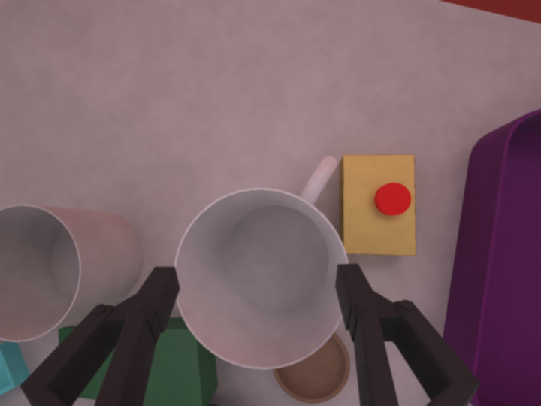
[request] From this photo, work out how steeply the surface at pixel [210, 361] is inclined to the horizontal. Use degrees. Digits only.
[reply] 90
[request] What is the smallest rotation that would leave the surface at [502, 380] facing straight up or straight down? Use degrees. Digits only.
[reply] 0
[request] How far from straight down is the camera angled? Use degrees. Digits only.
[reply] 8
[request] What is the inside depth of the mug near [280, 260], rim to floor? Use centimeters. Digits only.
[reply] 9
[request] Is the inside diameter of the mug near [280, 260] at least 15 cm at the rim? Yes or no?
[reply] no
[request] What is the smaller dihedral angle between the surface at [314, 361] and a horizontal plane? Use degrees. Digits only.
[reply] 0
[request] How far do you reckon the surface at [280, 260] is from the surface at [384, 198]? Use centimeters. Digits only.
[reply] 10
